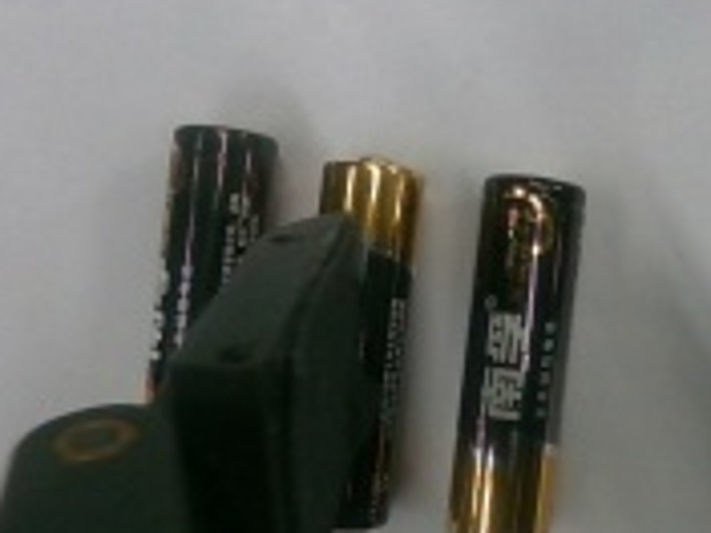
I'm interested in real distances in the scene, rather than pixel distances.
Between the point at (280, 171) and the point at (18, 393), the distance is 5.0 cm.
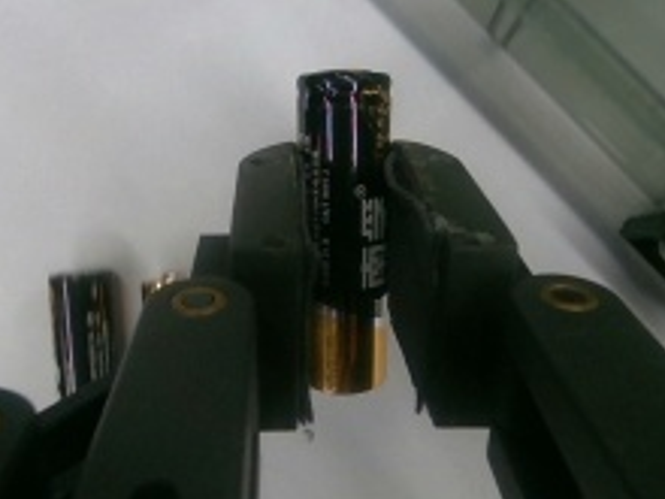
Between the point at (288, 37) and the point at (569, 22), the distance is 6.4 cm.
